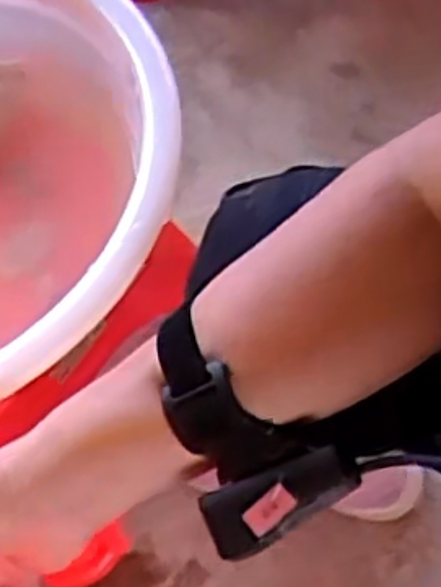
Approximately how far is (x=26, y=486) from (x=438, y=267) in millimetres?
214

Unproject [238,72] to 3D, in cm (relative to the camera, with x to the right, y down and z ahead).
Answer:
(2.3, -28.9, 119.9)

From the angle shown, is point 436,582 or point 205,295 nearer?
point 205,295

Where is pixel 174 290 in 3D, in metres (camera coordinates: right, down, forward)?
(-0.039, -0.004, 0.823)

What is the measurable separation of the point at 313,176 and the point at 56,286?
27.4 cm

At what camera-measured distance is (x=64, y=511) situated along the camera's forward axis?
447 millimetres

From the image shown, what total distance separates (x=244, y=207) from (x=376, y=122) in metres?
0.672

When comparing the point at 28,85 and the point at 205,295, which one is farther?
the point at 28,85

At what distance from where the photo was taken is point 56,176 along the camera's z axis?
2.395ft

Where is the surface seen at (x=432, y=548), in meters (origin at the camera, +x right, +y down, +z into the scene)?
(0.204, 0.244, 0.911)

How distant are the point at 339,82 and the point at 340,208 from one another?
0.804 meters

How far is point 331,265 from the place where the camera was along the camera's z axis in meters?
0.411

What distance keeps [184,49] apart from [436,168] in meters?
0.860

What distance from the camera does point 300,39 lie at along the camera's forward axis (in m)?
1.193

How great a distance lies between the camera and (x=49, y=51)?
715mm

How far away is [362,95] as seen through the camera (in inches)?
45.97

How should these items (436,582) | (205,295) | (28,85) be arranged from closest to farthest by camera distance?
(205,295), (28,85), (436,582)

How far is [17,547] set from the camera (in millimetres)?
456

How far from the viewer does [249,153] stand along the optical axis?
3.795ft

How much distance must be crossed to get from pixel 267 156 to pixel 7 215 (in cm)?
48.8

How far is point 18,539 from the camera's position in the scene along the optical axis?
1.486ft

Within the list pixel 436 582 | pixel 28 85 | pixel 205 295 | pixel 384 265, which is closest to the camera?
pixel 384 265

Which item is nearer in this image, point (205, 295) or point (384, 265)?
point (384, 265)
